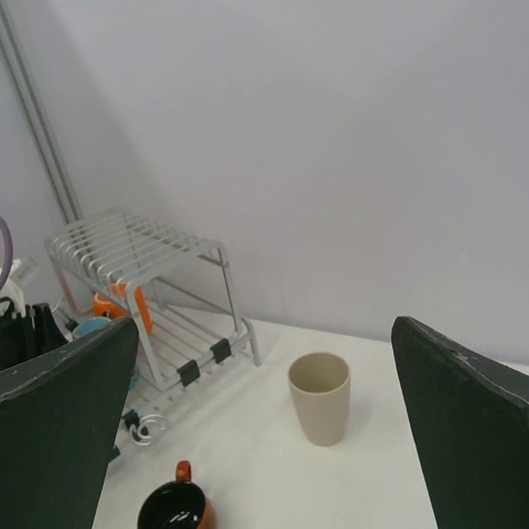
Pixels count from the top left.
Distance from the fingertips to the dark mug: forty-two centimetres.
